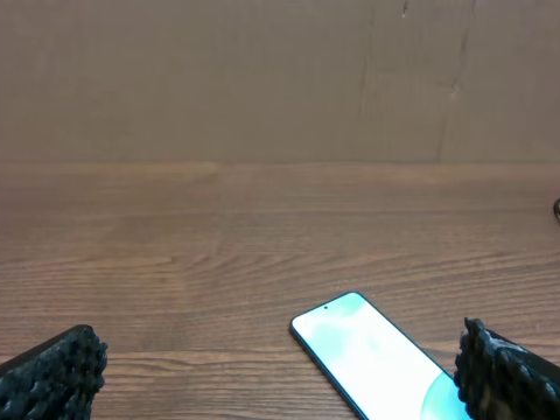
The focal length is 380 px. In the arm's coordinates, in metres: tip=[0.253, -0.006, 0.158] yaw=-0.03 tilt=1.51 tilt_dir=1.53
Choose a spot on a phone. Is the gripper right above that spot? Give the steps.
Phone: at (393, 385)
Going straight down, the gripper lands: below the picture
Error right in the picture ≈ 0.086 m
Error up in the picture ≈ 0.105 m
Picture right, in the arm's axes = (cos(yaw), sin(yaw)) = (cos(-0.03), sin(-0.03)) = (1.000, -0.030)
Picture up, in the arm's axes = (-sin(yaw), cos(yaw)) = (0.030, 1.000)
Move = error right × picture right + error up × picture up = 0.086 × (1.000, -0.030) + 0.105 × (0.030, 1.000) = (0.089, 0.102) m
New position = tip + move = (0.253, -0.006) + (0.089, 0.102) = (0.342, 0.096) m
Distance to move = √(0.089² + 0.102²) = 0.135 m
Lined up (within 0.02 m)? 0.135 ≥ 0.02, so no
